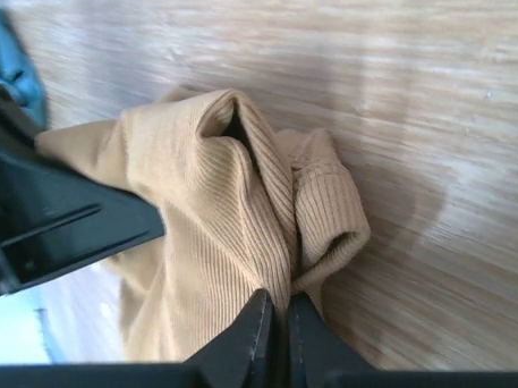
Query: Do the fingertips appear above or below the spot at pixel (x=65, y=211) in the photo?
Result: Below.
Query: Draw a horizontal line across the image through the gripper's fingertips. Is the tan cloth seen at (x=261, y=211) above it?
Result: Yes.
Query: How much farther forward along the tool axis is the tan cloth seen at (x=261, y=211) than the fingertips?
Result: Approx. 10 mm.
